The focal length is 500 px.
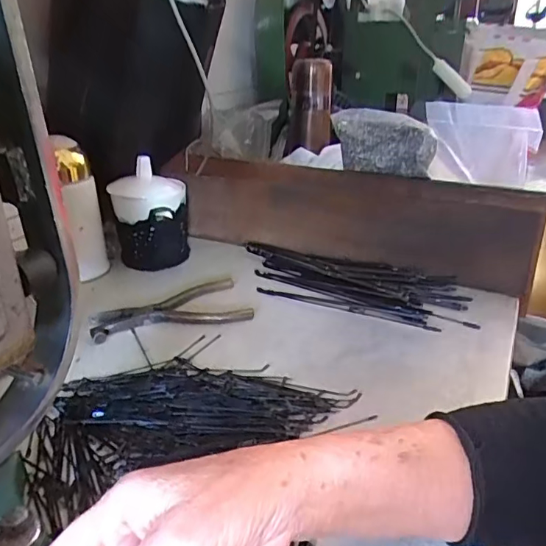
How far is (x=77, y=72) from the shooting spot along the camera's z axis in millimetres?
558

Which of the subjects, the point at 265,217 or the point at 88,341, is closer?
the point at 88,341

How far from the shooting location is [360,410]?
1.277 feet

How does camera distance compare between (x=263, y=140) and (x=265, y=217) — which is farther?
(x=263, y=140)

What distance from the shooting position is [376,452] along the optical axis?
25.3 cm

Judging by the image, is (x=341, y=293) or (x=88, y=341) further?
(x=341, y=293)

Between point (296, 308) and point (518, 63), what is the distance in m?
0.959

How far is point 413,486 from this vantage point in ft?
0.835

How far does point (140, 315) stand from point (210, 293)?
0.262 ft

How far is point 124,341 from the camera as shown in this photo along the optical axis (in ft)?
1.581

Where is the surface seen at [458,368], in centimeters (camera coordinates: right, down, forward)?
(16.4, 8.4, 44.5)

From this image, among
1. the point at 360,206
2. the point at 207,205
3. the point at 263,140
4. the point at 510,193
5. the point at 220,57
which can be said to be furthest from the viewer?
the point at 220,57

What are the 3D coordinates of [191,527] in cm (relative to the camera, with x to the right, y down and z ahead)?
(-3.3, 10.3, 20.3)

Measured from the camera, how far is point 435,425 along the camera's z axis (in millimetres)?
282

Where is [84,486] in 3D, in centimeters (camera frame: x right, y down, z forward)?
(-12.3, 13.8, 32.7)

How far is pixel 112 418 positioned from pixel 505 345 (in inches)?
13.97

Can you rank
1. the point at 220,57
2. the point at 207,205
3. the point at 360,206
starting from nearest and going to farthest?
1. the point at 360,206
2. the point at 207,205
3. the point at 220,57

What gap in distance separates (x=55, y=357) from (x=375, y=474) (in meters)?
0.171

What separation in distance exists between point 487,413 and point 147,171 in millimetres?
457

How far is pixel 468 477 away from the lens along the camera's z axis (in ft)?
0.861

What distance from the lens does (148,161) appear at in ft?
1.946

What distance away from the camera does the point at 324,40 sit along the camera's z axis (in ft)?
3.202

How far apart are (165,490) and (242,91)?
0.934m
